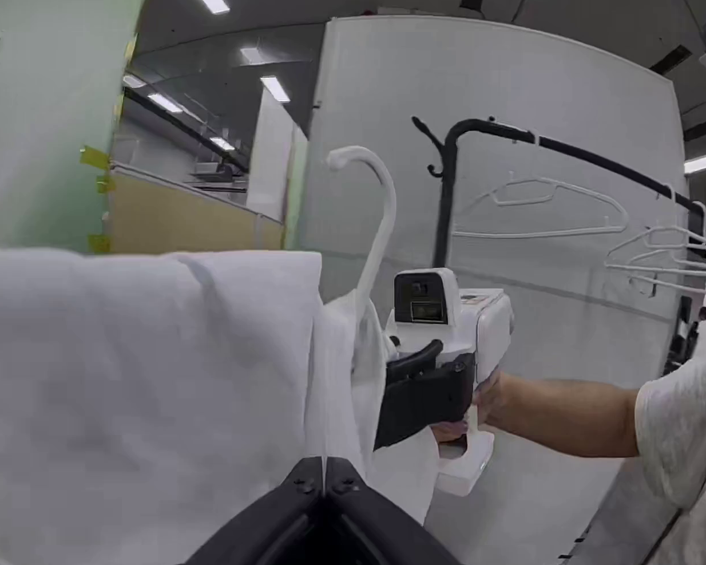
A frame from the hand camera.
<question>How far off is the spot at pixel x=323, y=253 from whoever took this picture?</question>
<answer>The spot at pixel x=323, y=253 sits about 3.0 feet away.</answer>
<question>How far off is the spot at pixel x=169, y=72 from whoever took this picture?</question>
<answer>The spot at pixel x=169, y=72 sits about 16.5 feet away.</answer>
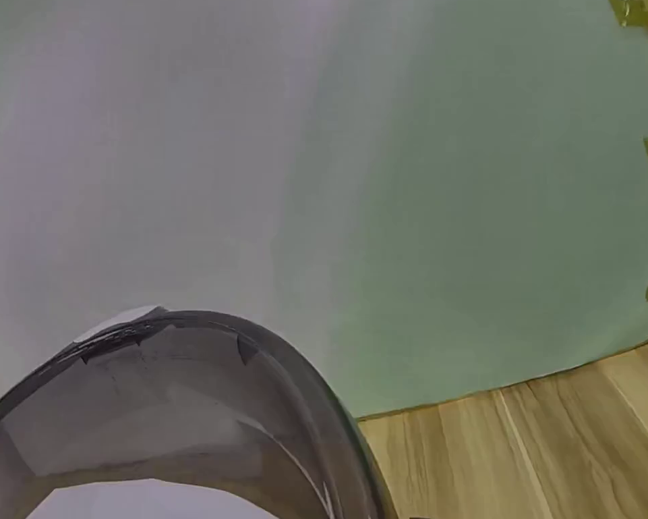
<question>How far off is the spot at pixel x=253, y=124 from whoever took this picture?</question>
<answer>The spot at pixel x=253, y=124 sits about 1.3 feet away.</answer>
<question>How far off is the spot at pixel x=137, y=289 from whoever took this picture?</question>
<answer>The spot at pixel x=137, y=289 sits about 1.4 feet away.</answer>
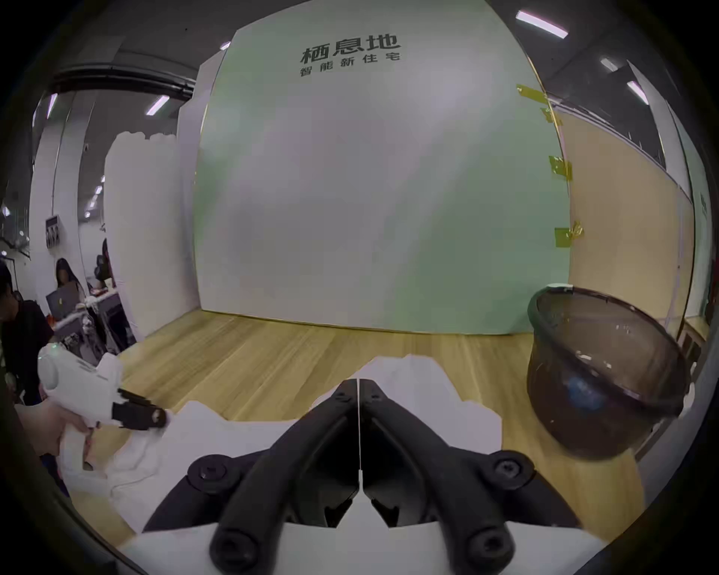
<question>How far off is the spot at pixel x=369, y=216 from whoever took this picture?</question>
<answer>The spot at pixel x=369, y=216 sits about 1.5 feet away.</answer>
<question>How far off is the spot at pixel x=276, y=122 from whoever took this picture?</question>
<answer>The spot at pixel x=276, y=122 sits about 1.5 feet away.</answer>
